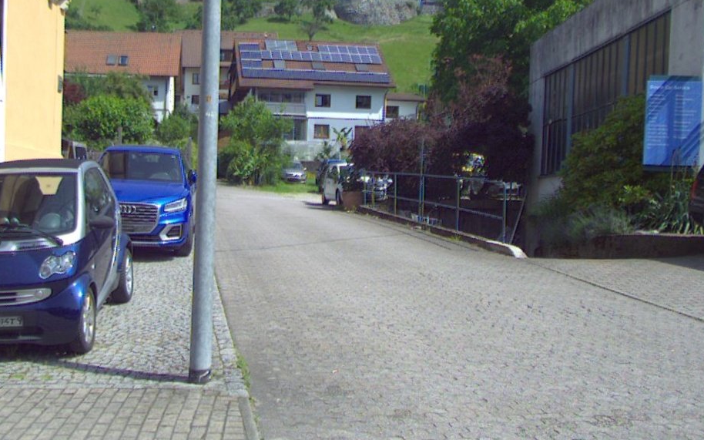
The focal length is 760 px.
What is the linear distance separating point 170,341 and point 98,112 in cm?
2586

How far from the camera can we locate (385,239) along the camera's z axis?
1362 cm

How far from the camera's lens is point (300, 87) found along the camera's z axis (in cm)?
7200

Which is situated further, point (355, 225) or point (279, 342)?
point (355, 225)

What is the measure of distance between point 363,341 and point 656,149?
946 cm

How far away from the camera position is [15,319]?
19.0 ft

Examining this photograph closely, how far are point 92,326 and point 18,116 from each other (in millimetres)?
7112

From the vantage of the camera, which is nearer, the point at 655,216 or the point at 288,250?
the point at 288,250

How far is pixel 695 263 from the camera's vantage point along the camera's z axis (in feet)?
35.9

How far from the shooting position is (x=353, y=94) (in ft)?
245

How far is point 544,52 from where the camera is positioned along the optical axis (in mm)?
23209

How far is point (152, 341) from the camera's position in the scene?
6.43m

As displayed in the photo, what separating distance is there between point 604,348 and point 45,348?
4602 millimetres

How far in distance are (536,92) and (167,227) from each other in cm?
1620

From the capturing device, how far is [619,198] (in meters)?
15.0

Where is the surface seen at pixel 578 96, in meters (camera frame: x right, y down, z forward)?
(5.62, -3.02, 21.05)

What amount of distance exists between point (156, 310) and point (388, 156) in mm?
16341

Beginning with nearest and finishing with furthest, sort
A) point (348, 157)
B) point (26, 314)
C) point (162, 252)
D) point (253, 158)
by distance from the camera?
point (26, 314)
point (162, 252)
point (348, 157)
point (253, 158)

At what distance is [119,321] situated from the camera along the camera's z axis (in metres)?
7.07

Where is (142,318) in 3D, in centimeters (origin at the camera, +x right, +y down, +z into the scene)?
(-203, 92, 717)

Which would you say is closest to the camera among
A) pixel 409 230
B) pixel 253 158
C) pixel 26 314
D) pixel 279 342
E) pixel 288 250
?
pixel 26 314

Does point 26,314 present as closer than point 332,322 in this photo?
Yes

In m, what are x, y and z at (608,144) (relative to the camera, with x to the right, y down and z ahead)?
(4.62, -1.34, 15.33)
